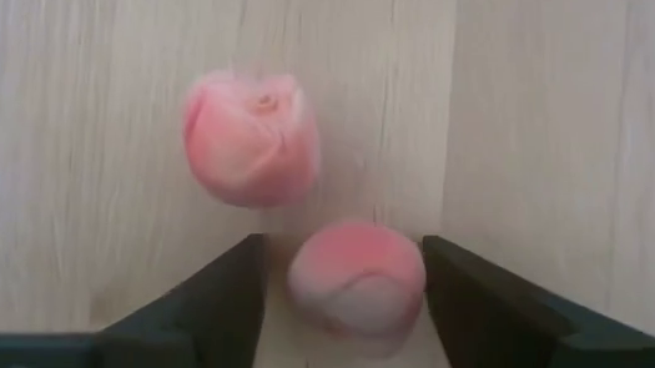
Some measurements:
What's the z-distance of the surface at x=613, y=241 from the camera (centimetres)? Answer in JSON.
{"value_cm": 11.5}
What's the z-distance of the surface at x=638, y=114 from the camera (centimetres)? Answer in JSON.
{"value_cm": 11.7}
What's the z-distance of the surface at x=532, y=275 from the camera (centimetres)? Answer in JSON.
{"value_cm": 11.2}
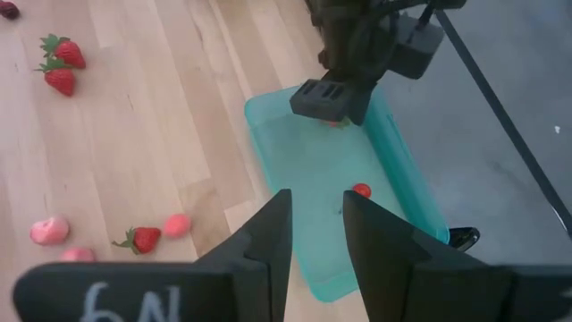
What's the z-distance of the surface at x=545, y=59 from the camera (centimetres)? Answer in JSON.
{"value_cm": 178.0}
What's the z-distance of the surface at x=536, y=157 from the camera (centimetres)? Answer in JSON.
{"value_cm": 155.1}
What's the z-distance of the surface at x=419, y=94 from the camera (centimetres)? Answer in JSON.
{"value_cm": 155.9}
